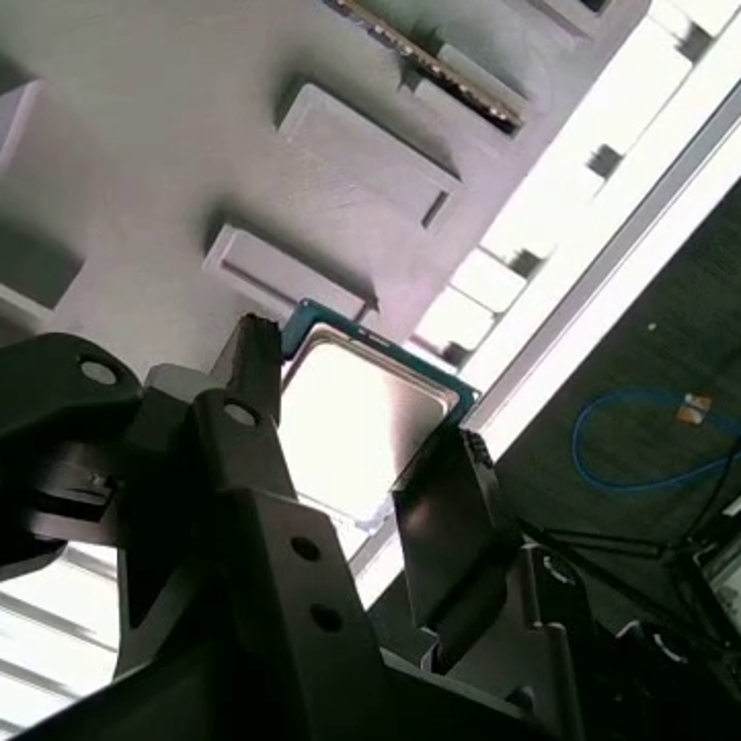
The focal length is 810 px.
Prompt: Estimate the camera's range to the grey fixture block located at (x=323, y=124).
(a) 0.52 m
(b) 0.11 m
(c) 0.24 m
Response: c

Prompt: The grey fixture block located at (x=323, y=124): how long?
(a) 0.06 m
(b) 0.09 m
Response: a

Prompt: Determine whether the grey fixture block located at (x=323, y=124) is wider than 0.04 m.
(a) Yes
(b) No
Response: b

